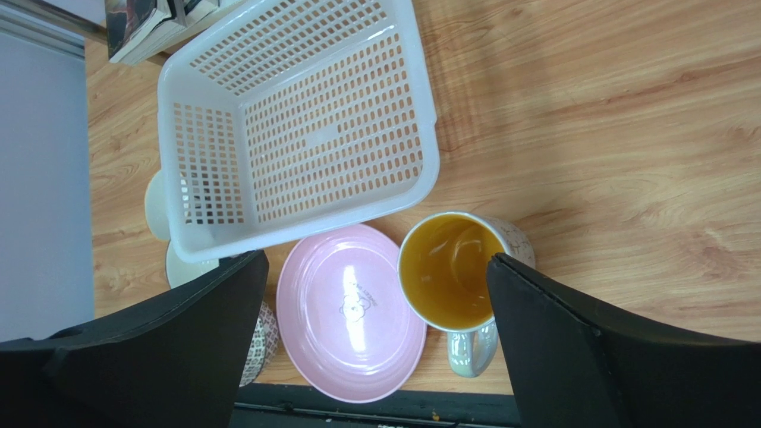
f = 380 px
Decreasing the gripper's distance from the pink plate at pixel (352, 329) requires a lateral move to the left.
Relative to the gripper, the mug at pixel (450, 245) is on the right.
the on-screen vertical direction for getting the mug at pixel (450, 245) to the pink plate at pixel (352, 329) is down
